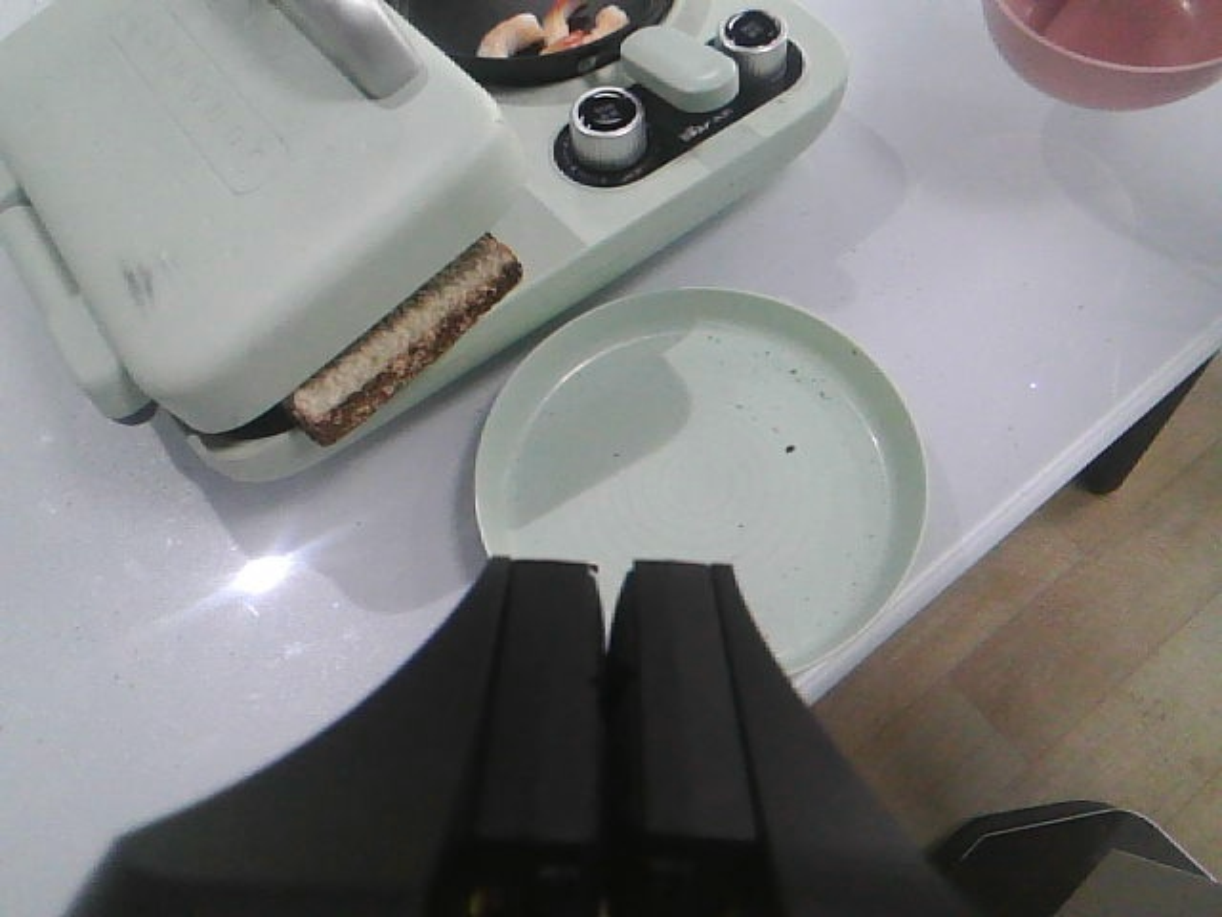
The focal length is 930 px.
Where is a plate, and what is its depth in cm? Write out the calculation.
Pixel: (684, 425)
Opposite edges: (505, 389), (919, 534)
Size in pixels = sqrt((919 - 505)^2 + (534 - 389)^2) = 439 px
Physical size: about 18.2 cm
Distance from the camera = focal length * physical size / size in pixels = 930 * 18.2 / 439 = 38.6 cm
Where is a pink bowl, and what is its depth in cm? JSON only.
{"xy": [1062, 52], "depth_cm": 42.1}
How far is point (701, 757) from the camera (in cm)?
7.9
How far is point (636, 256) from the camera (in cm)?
43.0
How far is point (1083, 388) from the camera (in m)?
0.415
